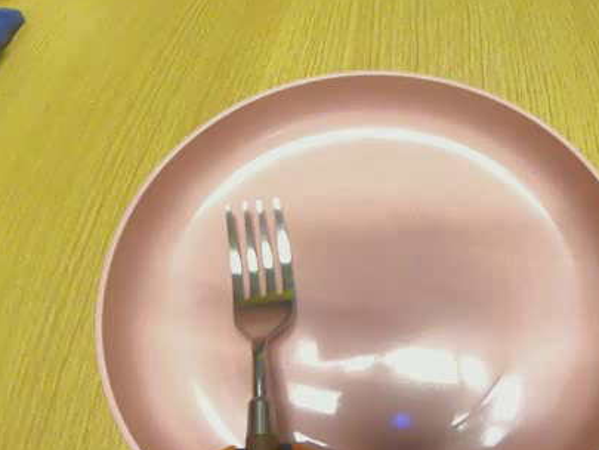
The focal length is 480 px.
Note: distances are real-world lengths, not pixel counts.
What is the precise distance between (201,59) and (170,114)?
5.0 centimetres

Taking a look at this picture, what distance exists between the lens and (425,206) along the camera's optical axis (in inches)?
7.43

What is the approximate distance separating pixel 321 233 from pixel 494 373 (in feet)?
0.295

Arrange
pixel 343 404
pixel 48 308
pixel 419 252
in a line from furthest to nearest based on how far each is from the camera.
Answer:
1. pixel 48 308
2. pixel 419 252
3. pixel 343 404

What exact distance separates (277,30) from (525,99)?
0.151 meters

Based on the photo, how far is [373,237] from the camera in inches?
7.34

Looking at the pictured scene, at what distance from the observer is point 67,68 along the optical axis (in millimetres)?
294

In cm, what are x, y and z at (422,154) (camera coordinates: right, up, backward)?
(5.2, 3.4, -19.8)

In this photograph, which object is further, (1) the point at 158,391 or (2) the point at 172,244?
(2) the point at 172,244

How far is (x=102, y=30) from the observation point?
12.27 inches

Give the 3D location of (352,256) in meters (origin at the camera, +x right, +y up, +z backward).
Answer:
(0.020, -0.014, -0.184)

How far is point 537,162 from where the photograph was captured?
0.179 m

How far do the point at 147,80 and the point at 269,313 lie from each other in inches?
7.28

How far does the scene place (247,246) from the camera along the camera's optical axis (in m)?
0.190

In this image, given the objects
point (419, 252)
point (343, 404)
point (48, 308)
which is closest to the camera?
point (343, 404)

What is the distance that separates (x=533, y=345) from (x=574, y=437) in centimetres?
4.2

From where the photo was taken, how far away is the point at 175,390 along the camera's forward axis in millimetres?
167

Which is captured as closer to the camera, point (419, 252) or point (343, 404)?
point (343, 404)

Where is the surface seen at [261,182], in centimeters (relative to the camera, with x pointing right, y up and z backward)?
(-1.6, 2.0, -20.2)

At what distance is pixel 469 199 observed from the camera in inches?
7.35

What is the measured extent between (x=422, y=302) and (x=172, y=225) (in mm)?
104

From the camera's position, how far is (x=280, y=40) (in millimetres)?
269
